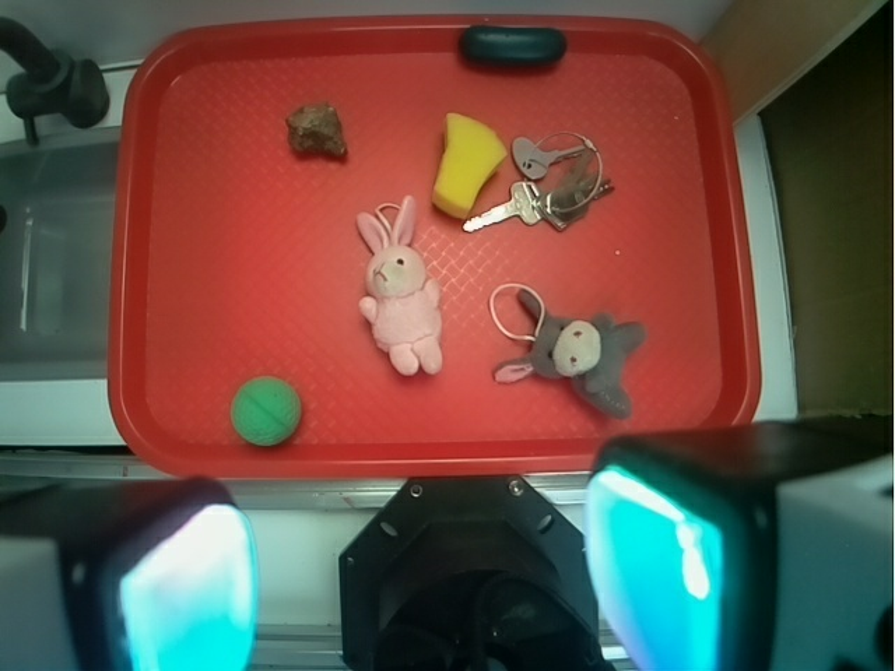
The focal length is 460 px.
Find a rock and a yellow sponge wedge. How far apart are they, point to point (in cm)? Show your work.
Rock: pixel (318, 127), depth ≈ 28.2 cm
Yellow sponge wedge: pixel (467, 164), depth ≈ 27.8 cm
Offset in the image plane ≈ 9.6 cm
Depth offset = 28.2 - 27.8 = 0.4 cm
Total distance = sqrt(offset in the image plane^2 + depth offset^2) = sqrt(9.6^2 + 0.4^2) = 9.6 cm
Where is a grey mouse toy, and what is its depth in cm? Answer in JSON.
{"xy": [579, 351], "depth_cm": 26.7}
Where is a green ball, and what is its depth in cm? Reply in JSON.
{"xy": [266, 410], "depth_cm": 26.1}
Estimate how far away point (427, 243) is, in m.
0.29
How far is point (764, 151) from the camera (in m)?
0.31
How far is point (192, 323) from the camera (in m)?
0.29
